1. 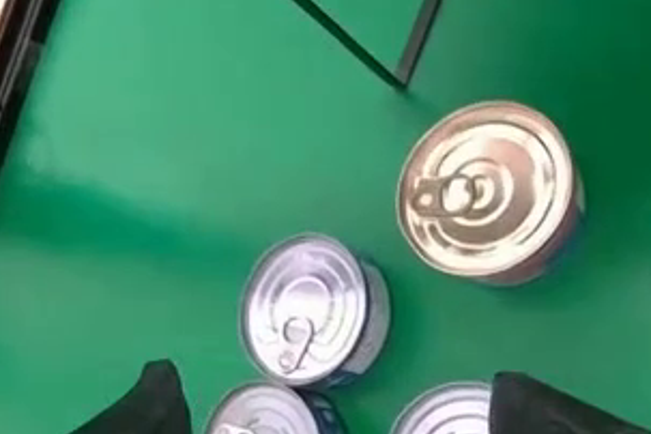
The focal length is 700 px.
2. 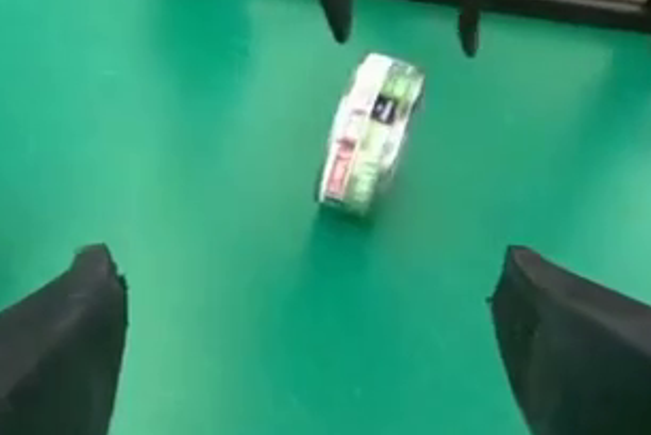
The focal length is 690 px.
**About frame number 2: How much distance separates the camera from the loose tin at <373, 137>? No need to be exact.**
About 34 cm

